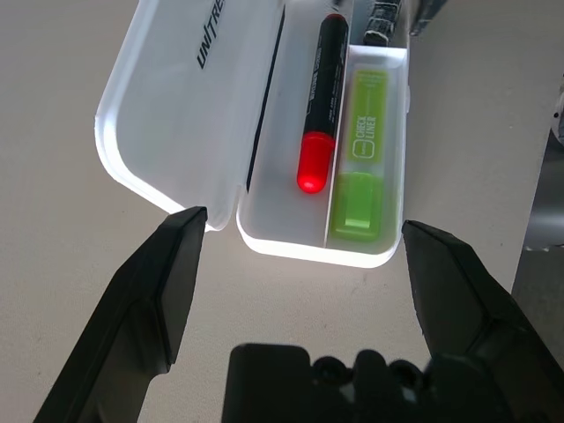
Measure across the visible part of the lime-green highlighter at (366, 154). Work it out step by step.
True span ≈ 2.3 cm
Endpoints: (340, 152), (381, 156)
Span in pixels = √((381 − 340)² + (156 − 152)²) = 41 px
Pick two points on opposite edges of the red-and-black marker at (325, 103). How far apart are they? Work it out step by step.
True span ≈ 1.9 cm
Endpoints: (308, 101), (339, 106)
Span in pixels = √((339 − 308)² + (106 − 101)²) = 31 px
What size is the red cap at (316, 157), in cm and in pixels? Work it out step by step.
True span ≈ 3.4 cm
Endpoints: (311, 193), (320, 132)
Span in pixels = √((320 − 311)² + (193 − 132)²) = 62 px
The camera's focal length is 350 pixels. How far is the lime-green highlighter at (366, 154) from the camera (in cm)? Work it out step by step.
Depth = focal length × true span / span in pixels = 350 × 2.3 / 41 = 19.6 cm
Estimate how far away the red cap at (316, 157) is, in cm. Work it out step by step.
Depth = focal length × true span / span in pixels = 350 × 3.4 / 62 = 19.2 cm
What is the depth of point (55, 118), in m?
0.24
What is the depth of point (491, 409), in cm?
5.7
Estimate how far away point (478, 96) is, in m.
0.21
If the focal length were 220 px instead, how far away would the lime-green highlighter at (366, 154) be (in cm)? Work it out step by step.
Depth = focal length × true span / span in pixels = 220 × 2.3 / 41 = 12.3 cm
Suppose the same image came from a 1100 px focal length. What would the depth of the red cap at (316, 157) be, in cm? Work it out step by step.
Depth = focal length × true span / span in pixels = 1100 × 3.4 / 62 = 60.3 cm
